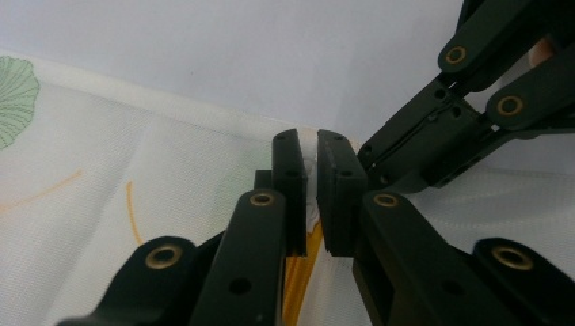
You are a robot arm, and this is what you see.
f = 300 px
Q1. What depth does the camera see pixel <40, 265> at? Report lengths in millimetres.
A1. ~103 millimetres.

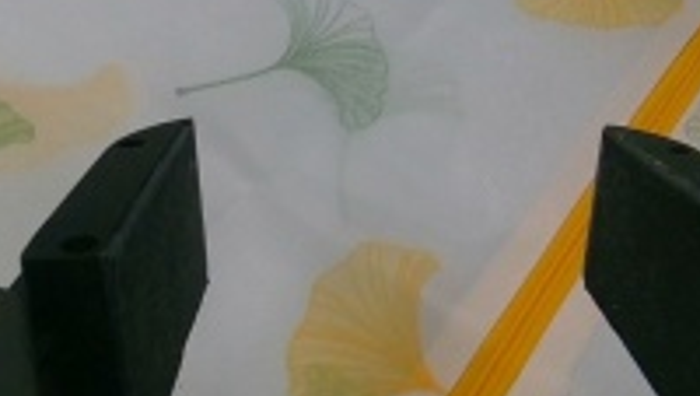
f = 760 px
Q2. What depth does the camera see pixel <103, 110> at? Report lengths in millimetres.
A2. ~205 millimetres.

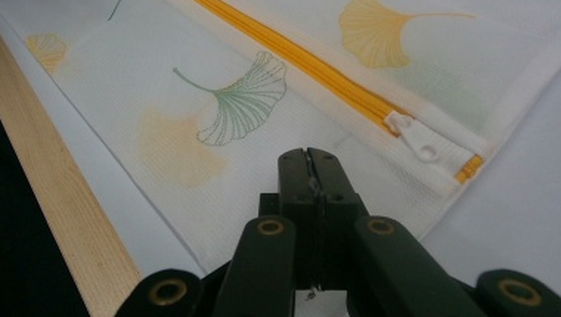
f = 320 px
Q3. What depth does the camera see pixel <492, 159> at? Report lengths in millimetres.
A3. ~117 millimetres.

